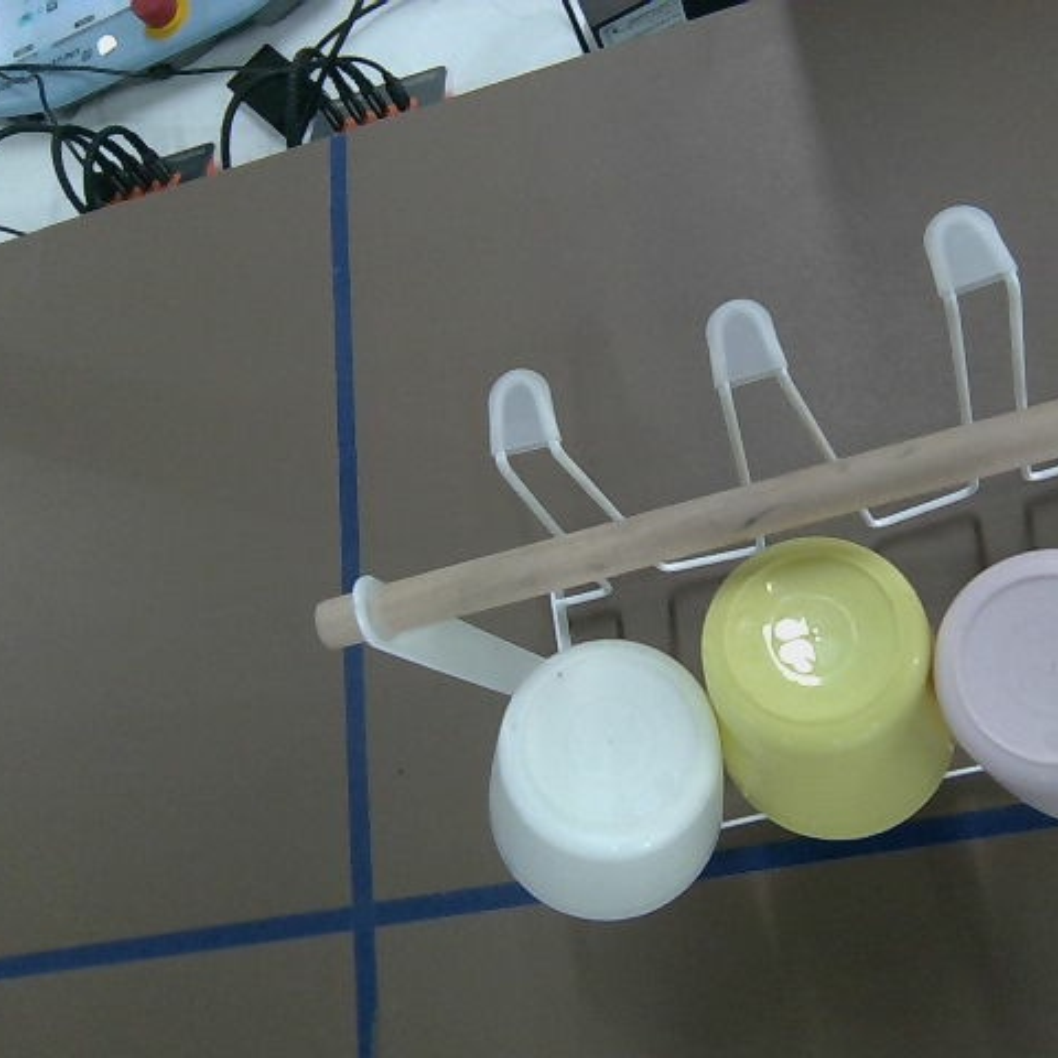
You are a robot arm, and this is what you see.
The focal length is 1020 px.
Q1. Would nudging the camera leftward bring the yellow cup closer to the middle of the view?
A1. no

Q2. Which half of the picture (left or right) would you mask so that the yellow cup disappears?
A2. right

